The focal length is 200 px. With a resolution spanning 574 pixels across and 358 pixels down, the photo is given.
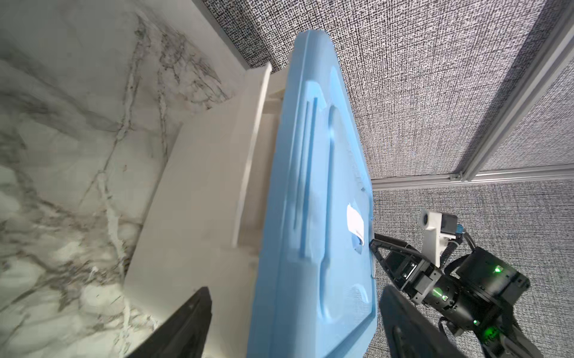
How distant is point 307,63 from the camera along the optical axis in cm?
14.1

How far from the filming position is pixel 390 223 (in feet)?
2.652

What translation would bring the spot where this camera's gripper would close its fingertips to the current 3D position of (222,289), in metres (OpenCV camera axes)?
(-0.044, 0.010, 0.029)

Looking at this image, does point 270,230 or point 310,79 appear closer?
point 270,230

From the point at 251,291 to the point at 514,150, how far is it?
0.830 meters

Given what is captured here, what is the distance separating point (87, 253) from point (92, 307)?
0.040 m

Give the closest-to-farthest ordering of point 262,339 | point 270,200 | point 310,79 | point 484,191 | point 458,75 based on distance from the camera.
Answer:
point 262,339 < point 270,200 < point 310,79 < point 458,75 < point 484,191

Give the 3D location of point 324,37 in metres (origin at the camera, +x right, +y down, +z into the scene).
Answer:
(0.022, -0.104, 0.152)

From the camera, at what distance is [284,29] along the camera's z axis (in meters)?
0.343

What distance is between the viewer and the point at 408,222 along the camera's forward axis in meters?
0.782

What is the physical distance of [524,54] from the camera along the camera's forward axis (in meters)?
0.341

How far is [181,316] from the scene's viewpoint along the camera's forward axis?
0.244ft

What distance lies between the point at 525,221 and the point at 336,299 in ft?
2.855

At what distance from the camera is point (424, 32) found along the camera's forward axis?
33.0cm

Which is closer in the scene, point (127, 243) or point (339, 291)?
point (339, 291)

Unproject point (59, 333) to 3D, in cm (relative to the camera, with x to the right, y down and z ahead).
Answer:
(-16.7, 9.8, 14.2)

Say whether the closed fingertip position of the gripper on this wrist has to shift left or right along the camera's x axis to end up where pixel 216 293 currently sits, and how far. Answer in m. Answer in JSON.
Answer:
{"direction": "left", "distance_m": 0.048}

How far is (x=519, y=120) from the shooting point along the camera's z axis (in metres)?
0.423

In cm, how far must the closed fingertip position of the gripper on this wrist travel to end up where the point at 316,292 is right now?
2.0

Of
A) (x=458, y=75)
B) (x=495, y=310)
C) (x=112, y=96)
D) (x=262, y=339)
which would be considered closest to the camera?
(x=262, y=339)

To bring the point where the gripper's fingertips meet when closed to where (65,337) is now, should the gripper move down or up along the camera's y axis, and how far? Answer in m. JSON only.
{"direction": "down", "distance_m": 0.052}

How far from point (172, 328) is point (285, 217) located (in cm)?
5.9

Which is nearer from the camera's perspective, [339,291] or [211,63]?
[339,291]

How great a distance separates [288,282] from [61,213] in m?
0.177

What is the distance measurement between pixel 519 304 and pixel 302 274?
867 millimetres

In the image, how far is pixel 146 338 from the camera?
0.189m

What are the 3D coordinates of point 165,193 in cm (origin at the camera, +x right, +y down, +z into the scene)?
(-12.6, 0.9, 19.4)
